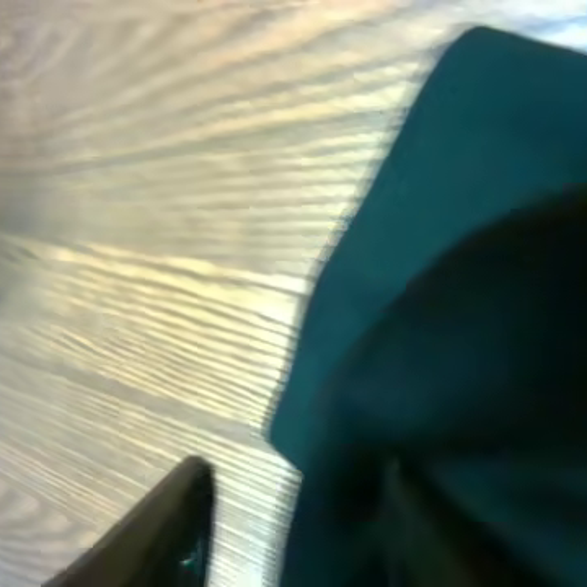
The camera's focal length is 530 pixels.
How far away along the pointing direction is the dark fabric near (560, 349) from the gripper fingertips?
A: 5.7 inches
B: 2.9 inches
B: 2.9 inches
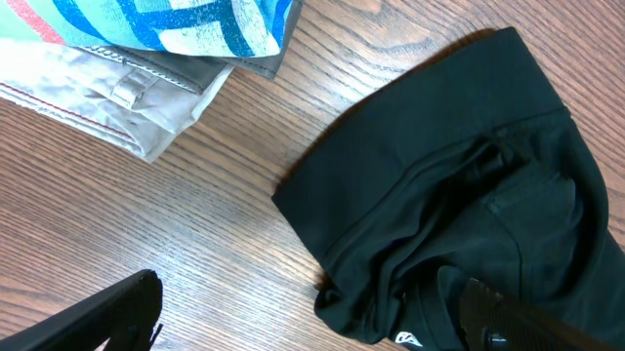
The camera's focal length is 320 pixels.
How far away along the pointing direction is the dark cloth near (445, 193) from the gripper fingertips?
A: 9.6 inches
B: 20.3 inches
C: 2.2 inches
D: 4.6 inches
D: 4.6 inches
